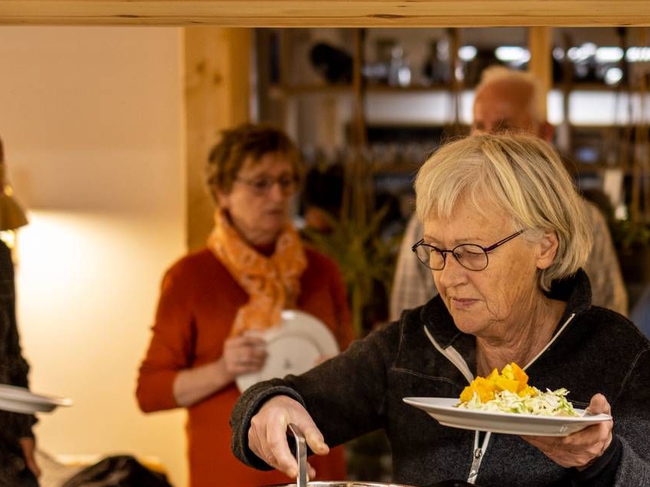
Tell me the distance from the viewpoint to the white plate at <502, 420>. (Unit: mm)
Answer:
Approx. 2279 millimetres.
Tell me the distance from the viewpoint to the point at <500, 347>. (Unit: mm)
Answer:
Approx. 2777 millimetres.
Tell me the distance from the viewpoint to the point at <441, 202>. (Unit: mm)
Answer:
Approx. 2655 millimetres.
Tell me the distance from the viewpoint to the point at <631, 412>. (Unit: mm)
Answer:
Approx. 2673 millimetres.
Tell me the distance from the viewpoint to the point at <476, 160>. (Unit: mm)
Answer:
Approx. 2666 millimetres.
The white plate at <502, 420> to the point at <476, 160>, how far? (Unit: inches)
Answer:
Approx. 20.3 inches.
